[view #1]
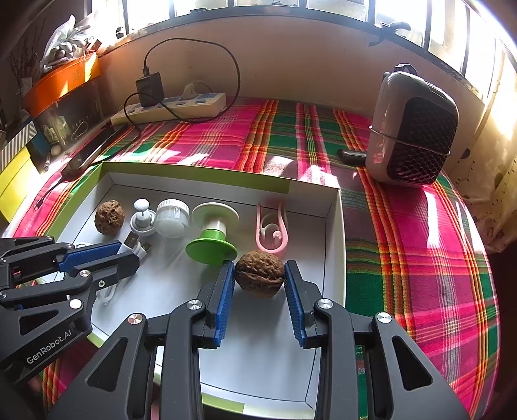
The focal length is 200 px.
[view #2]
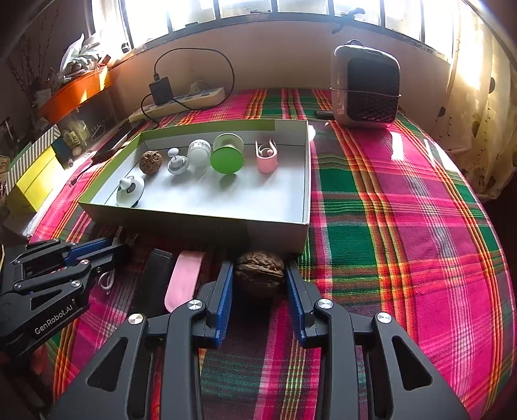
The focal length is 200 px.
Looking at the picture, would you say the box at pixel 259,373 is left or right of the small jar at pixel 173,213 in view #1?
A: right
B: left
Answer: A
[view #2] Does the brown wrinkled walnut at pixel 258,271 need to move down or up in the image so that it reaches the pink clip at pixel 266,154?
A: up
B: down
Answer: A
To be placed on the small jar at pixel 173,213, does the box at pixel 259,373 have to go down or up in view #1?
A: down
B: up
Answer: B
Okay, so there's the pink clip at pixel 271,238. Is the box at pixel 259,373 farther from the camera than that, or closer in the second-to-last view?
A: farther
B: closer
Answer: B
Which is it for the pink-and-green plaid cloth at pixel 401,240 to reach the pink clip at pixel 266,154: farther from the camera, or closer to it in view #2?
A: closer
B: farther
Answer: B
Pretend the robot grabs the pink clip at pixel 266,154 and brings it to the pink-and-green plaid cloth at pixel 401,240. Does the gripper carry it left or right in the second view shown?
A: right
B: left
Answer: A
